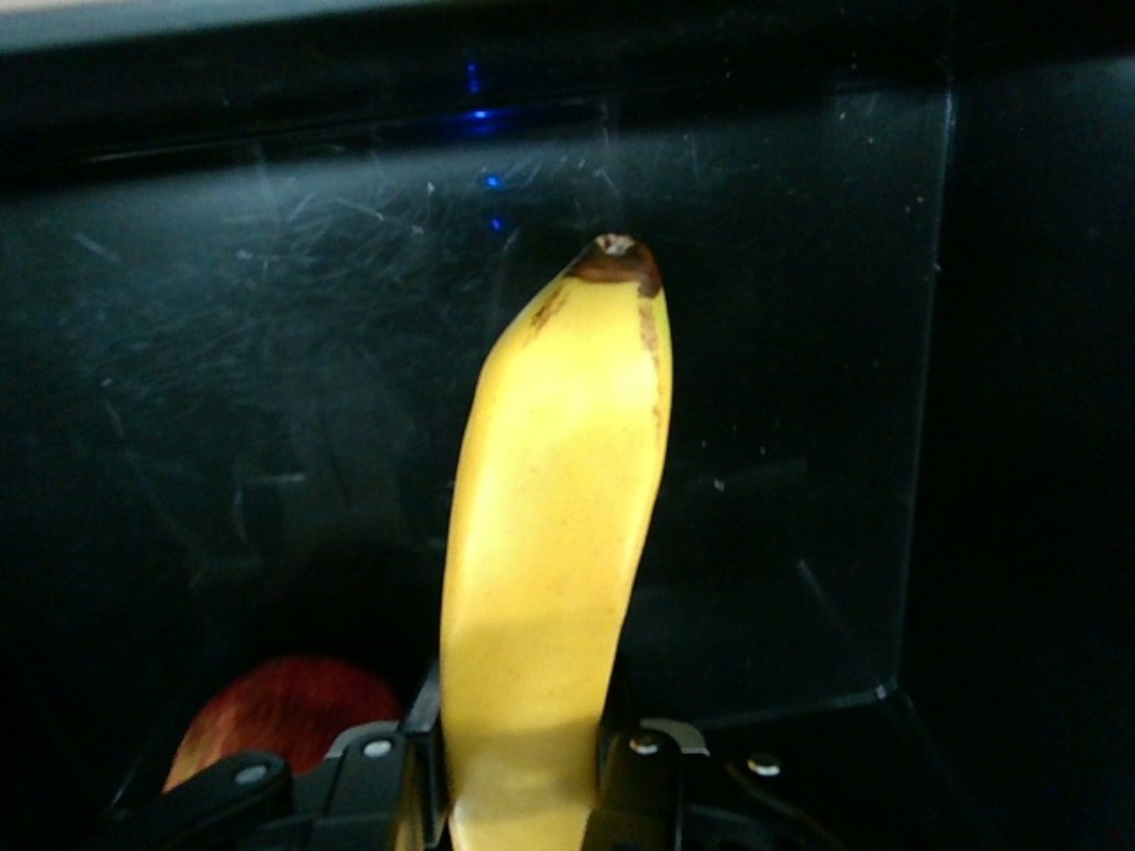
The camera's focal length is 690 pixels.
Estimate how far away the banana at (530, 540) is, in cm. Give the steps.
Actual span ≈ 3.1 cm
Edge pixels: (451, 525), (637, 562)
Apparent span = √((637 - 451)² + (562 - 525)²) = 190 px
Depth = focal length · actual span / apparent span = 690 · 3.1 / 190 = 11.3 cm
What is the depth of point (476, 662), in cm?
11.8
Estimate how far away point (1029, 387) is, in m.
0.171
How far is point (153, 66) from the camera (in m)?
0.128
